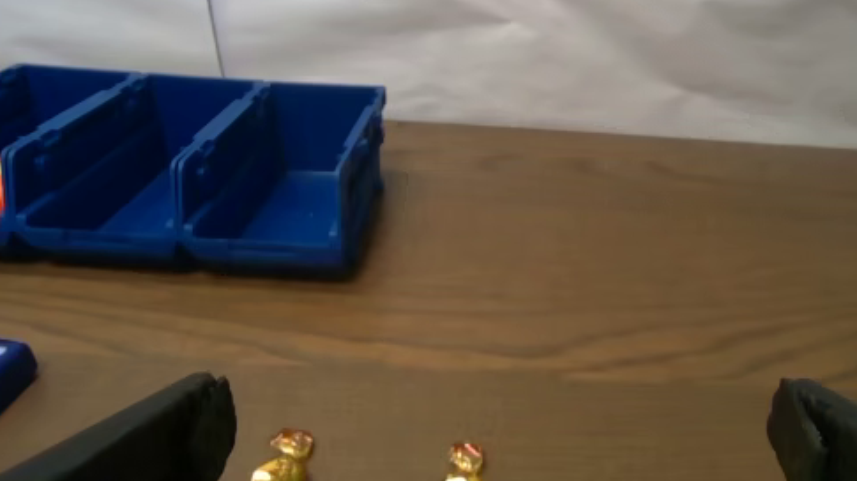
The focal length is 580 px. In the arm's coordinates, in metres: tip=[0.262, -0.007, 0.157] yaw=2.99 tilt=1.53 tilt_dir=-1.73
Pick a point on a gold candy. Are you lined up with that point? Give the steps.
Gold candy: pixel (281, 480)
Where the gripper would land if it went straight down: below the image
Error right in the image ≈ -0.088 m
Error up in the image ≈ 0.077 m
Image right, in the arm's axes = (cos(yaw), sin(yaw)) = (cos(2.99), sin(2.99)) = (-0.989, 0.151)
Image up, in the arm's axes = (-sin(yaw), cos(yaw)) = (-0.151, -0.989)
Move = error right * image right + error up * image up = -0.088 * (-0.989, 0.151) + 0.077 * (-0.151, -0.989) = (0.075, -0.089) m
Target = tip + move = (0.262, -0.007) + (0.075, -0.089) = (0.337, -0.096) m
Distance to move = sqrt(0.075^2 + (-0.089)^2) = 0.116 m
Lined up (within 0.02 m)? 0.116 >= 0.02, so no
